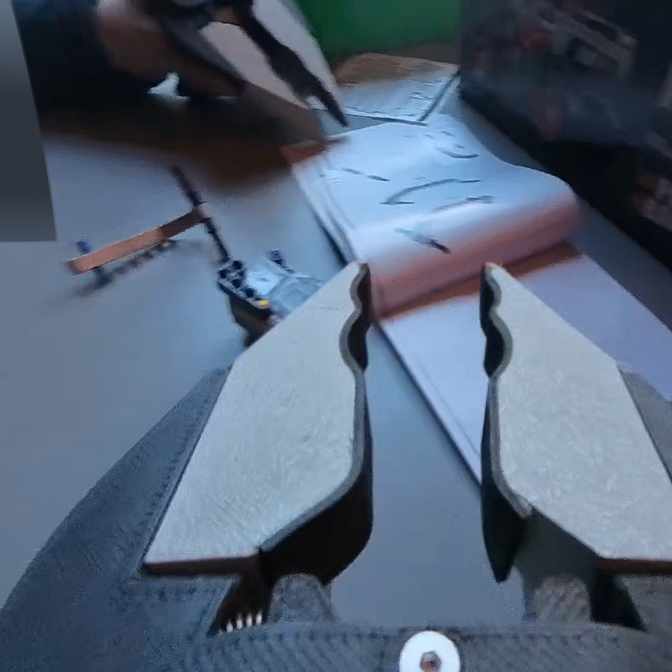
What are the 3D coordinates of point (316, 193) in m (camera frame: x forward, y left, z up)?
(0.344, 0.010, 0.096)

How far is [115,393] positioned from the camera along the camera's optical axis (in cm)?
26.1

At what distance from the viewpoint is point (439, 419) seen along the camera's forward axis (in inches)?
8.75

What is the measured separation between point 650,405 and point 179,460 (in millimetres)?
76

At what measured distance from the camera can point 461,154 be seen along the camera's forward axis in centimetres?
35.3

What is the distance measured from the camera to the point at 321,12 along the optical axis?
445 millimetres

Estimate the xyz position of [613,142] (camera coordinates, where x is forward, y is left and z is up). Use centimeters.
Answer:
(26.2, -15.9, 11.1)

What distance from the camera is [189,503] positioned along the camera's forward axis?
0.075 metres

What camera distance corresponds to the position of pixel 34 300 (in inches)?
12.26

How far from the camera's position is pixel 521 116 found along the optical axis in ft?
1.100

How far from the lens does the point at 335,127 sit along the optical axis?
39.8cm

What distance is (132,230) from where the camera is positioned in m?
0.342

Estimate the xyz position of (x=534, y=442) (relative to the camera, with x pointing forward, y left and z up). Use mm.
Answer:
(76, -31, -17)
